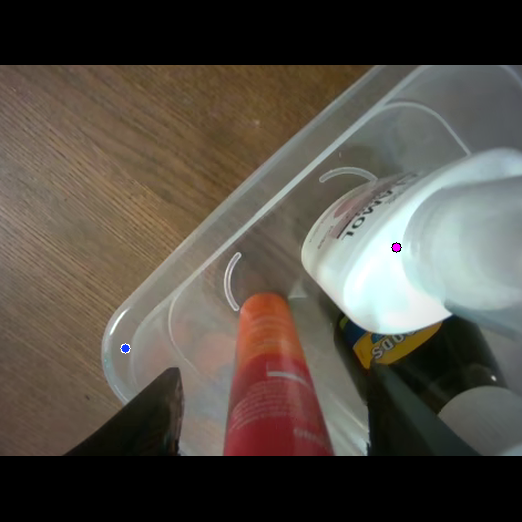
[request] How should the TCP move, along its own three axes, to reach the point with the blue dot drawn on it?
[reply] Left: 35 millimeters, up: 10 millimeters and forward: 3 millimeters.
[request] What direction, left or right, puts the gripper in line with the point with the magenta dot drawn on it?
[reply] Right.
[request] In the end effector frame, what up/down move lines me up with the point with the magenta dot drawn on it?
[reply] Up: 36 millimeters.
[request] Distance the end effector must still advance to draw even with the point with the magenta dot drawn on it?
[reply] Around 11 millimeters.
